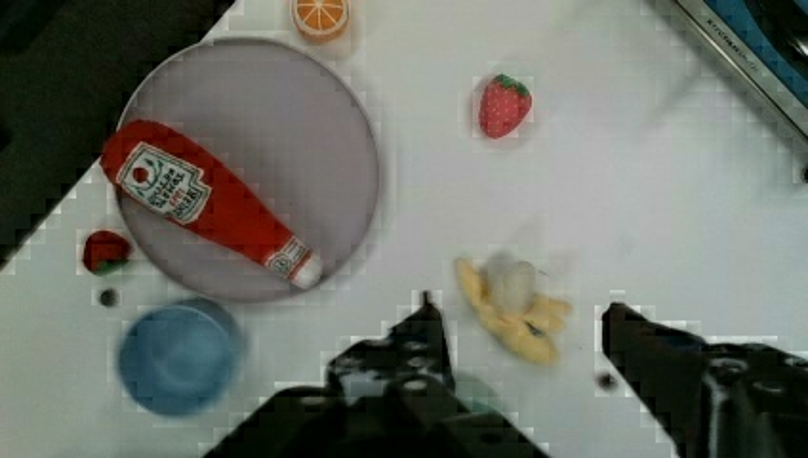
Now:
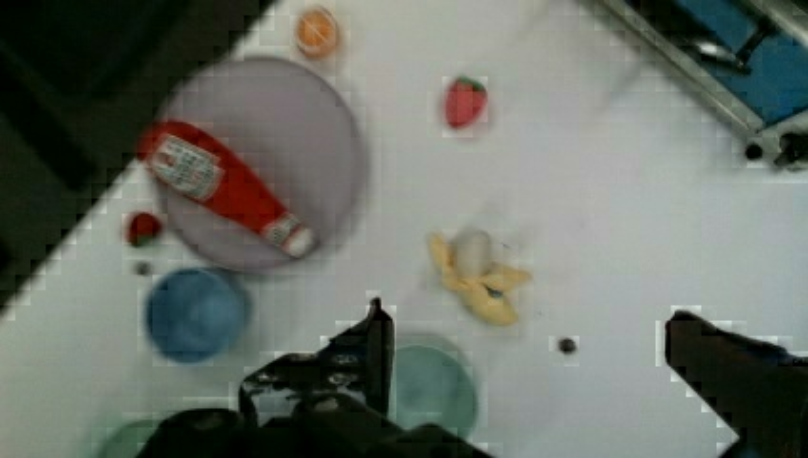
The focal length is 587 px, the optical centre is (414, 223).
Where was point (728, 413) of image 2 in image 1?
on the gripper
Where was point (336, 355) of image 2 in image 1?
on the gripper
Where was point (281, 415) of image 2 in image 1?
on the gripper
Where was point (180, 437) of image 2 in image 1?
on the gripper
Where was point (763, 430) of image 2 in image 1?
on the gripper
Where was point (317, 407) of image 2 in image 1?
on the gripper
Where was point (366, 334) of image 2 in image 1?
on the gripper
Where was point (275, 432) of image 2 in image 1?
on the gripper
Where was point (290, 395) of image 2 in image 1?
on the gripper
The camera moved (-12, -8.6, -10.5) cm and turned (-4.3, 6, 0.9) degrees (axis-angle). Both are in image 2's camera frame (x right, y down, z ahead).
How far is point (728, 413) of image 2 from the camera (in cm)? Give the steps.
Same point in image 1: it moves with the camera, so can't triangulate
Depth by eye ≈ 13.8 cm
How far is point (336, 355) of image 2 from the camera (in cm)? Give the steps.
Same point in image 1: it moves with the camera, so can't triangulate
Depth by eye ≈ 12.7 cm
